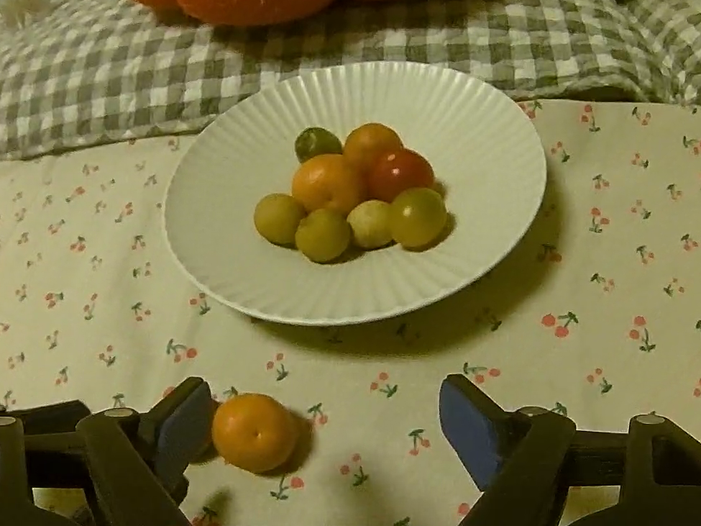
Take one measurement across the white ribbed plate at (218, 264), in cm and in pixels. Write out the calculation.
Physical size ≈ 20.7 cm
Edges: (163, 224), (547, 163)
Apparent size = √((547 − 163)² + (224 − 163)²) = 389 px
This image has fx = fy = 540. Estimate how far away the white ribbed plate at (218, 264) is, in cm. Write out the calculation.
Depth = focal length × physical size / apparent size = 540 × 20.7 / 389 = 28.7 cm
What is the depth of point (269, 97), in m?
0.356
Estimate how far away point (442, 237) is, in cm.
26.8
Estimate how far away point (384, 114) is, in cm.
34.3
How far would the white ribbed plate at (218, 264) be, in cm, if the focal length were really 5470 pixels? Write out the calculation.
Depth = focal length × physical size / apparent size = 5470 × 20.7 / 389 = 291.1 cm
